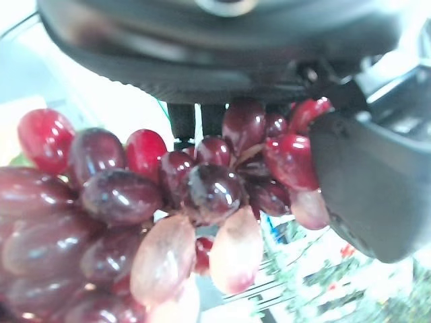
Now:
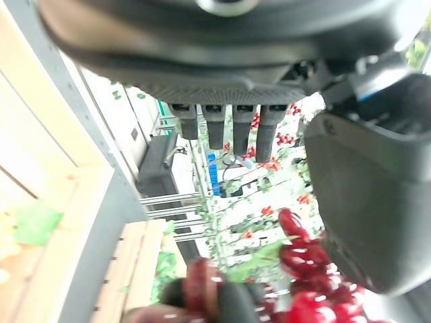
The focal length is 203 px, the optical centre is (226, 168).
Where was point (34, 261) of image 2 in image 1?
out of view
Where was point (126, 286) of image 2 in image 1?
out of view
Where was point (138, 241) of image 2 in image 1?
out of view
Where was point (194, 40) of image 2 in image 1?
moved
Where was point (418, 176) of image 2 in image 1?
moved
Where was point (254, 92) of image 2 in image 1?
on the gripper
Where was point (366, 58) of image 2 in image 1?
on the gripper
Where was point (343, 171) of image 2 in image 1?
on the gripper
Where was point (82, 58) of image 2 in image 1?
on the gripper
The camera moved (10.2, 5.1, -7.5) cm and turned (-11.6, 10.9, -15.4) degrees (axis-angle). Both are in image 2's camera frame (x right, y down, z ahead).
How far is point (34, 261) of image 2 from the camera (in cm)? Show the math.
In image 1: out of view, so can't triangulate
Depth by eye ≈ 33.6 cm
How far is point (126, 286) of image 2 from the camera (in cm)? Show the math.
In image 1: out of view, so can't triangulate
Depth by eye ≈ 58.4 cm
